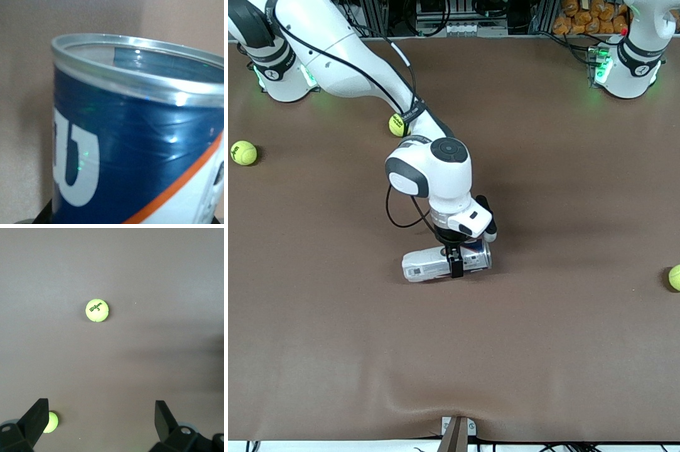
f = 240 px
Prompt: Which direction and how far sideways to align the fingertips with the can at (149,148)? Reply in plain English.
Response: Around 1.2 cm to the right.

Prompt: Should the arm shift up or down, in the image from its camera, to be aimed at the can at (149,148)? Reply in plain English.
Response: Up in the wrist-cam view.

